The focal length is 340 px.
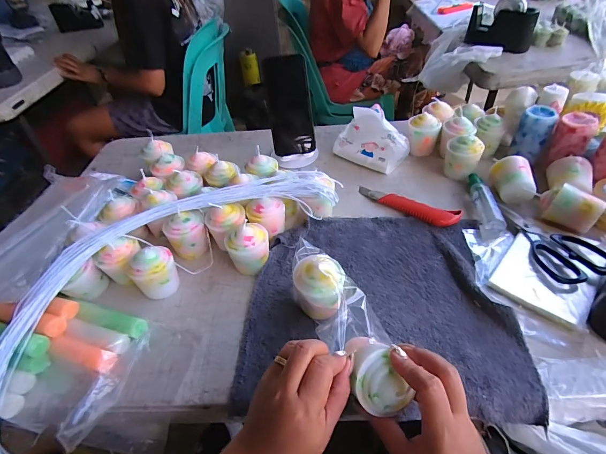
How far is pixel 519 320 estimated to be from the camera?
38.6 centimetres

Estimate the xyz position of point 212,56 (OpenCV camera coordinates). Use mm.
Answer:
(-331, -621, 1234)

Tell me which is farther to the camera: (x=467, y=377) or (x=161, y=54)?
(x=161, y=54)

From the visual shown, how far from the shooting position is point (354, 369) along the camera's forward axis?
300 mm

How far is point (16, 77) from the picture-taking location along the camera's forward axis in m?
1.089

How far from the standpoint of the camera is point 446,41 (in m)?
1.103

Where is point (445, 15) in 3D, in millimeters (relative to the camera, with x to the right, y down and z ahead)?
(530, -785, 1258)

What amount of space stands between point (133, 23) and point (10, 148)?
78.6 centimetres

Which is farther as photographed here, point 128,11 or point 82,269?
point 128,11

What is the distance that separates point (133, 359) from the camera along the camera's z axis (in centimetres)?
39.6

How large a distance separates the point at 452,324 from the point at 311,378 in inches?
8.31

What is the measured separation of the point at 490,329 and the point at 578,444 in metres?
0.127

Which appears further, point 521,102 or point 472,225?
point 521,102

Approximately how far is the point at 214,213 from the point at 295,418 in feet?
1.025

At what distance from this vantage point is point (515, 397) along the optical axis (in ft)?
1.116

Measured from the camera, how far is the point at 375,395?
28.6 centimetres

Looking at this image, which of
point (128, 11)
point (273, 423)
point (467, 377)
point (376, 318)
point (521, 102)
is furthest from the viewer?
point (128, 11)

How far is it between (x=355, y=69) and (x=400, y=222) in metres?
0.986

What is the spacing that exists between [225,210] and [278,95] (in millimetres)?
236

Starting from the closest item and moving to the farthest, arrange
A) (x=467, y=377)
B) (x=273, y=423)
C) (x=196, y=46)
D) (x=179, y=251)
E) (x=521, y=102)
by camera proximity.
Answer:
(x=273, y=423), (x=467, y=377), (x=179, y=251), (x=521, y=102), (x=196, y=46)

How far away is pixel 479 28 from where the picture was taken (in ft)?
3.392

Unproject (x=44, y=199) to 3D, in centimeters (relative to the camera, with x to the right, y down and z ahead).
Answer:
(-42.5, -4.5, 55.8)

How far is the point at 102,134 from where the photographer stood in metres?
1.575
